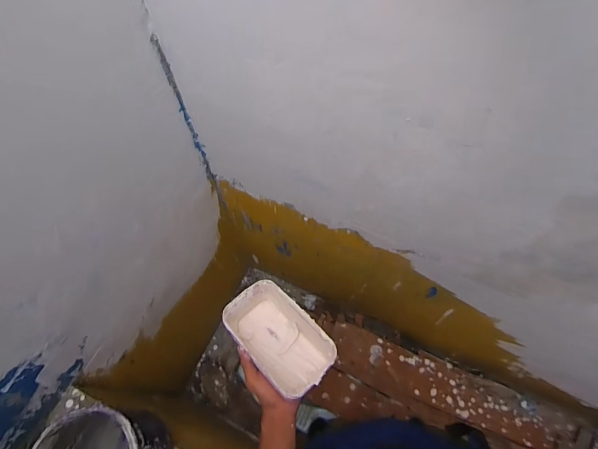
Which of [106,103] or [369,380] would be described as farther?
[369,380]

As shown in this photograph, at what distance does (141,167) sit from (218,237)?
50.1 cm

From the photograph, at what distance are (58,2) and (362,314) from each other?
1.358 m

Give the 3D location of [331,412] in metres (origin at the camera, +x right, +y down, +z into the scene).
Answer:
(0.131, 0.753, 1.381)

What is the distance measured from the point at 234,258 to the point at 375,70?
1.069 metres

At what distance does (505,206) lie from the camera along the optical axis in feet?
2.034

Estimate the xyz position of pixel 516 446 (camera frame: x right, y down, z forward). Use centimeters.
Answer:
(90.7, 92.6, 144.1)

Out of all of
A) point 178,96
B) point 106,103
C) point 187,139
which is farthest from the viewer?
point 187,139

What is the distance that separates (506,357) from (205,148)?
1292 millimetres

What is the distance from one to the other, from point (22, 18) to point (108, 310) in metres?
0.594

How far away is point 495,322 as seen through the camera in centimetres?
103.9

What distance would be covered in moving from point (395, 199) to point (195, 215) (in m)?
0.599

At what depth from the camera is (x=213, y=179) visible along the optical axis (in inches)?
40.95

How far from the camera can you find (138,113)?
69.9 cm

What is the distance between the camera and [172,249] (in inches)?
39.23

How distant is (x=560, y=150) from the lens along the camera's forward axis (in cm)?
51.3

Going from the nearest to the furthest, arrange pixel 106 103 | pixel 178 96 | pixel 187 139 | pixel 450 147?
pixel 450 147 → pixel 106 103 → pixel 178 96 → pixel 187 139

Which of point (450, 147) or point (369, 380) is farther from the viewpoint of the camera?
point (369, 380)

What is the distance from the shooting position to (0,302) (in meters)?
0.564

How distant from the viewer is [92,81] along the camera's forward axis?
0.602 meters

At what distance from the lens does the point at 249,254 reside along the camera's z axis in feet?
5.034

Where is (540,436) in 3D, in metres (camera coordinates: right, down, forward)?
(0.997, 0.876, 1.425)

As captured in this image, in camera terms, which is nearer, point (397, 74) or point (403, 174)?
point (397, 74)
